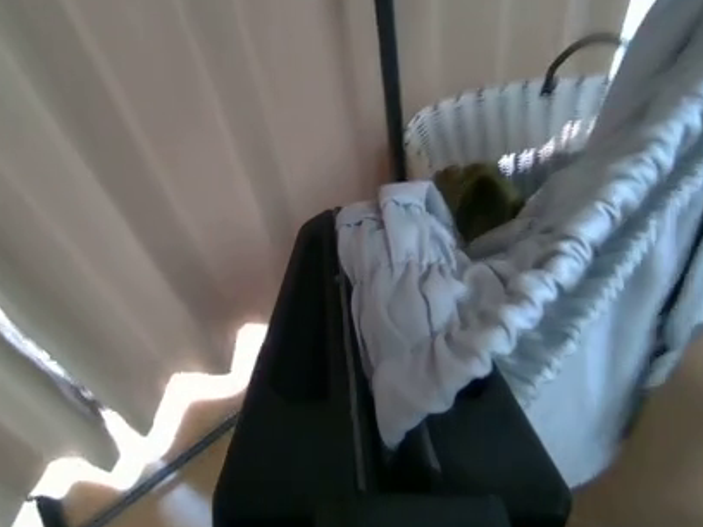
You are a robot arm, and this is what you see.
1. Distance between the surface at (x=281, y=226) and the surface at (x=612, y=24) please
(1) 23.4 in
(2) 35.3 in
(2)
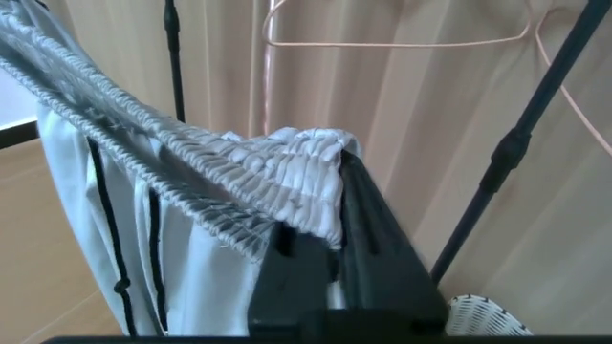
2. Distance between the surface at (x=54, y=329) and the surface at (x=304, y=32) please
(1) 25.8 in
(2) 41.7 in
(2)
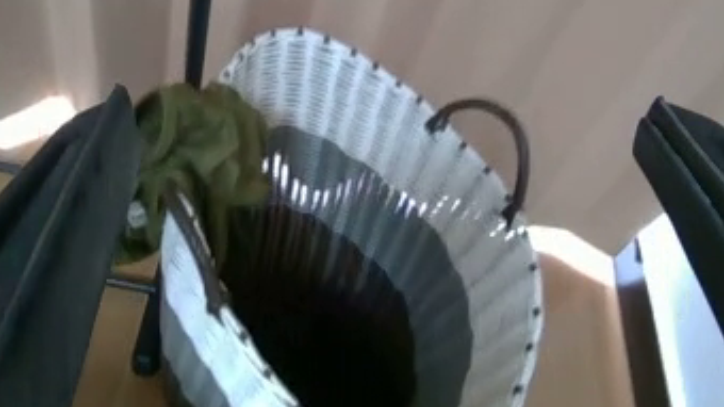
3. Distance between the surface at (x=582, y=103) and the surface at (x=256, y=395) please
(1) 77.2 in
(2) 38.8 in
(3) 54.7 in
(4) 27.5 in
(4)
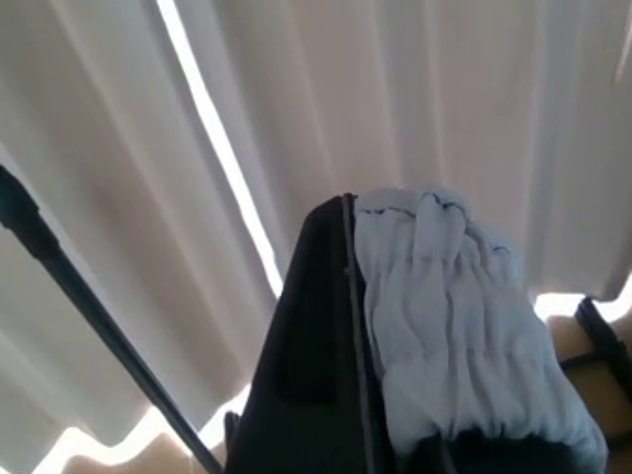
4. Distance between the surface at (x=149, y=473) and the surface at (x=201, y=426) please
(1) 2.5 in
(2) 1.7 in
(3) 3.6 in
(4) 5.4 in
(4)
